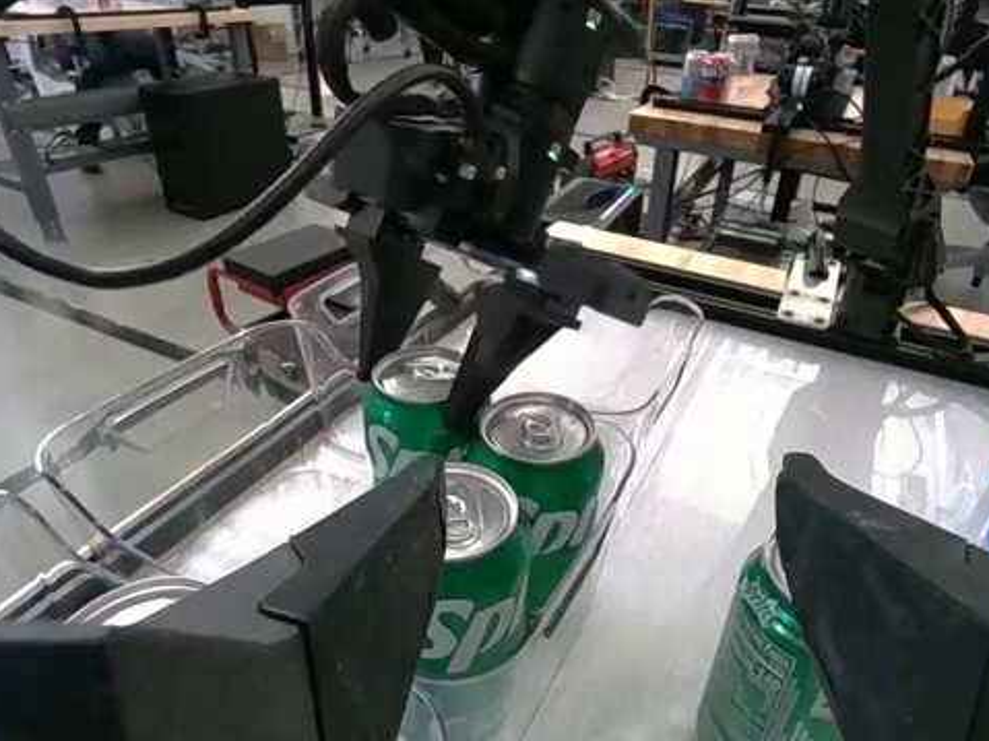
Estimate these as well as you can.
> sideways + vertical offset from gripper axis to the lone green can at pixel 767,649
6.8 cm to the right, 12.4 cm down.
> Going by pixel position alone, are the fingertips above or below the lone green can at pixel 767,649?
Above.
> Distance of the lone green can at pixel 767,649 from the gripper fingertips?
17.4 cm.
